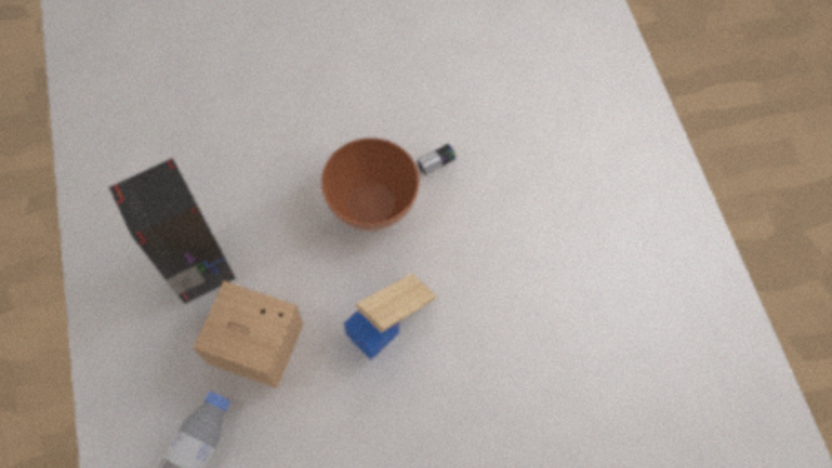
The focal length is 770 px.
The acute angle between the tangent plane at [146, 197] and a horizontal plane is 0°.
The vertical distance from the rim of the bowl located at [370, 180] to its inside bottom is 67 millimeters.
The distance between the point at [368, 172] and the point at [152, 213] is 345 millimeters.
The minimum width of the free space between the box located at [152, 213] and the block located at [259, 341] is 28 millimeters.
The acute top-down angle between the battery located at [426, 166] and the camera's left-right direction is 31°.
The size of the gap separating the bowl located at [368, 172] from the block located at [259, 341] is 129 millimeters.
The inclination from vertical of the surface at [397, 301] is 52°.
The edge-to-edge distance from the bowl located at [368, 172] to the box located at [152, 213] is 145 millimeters.
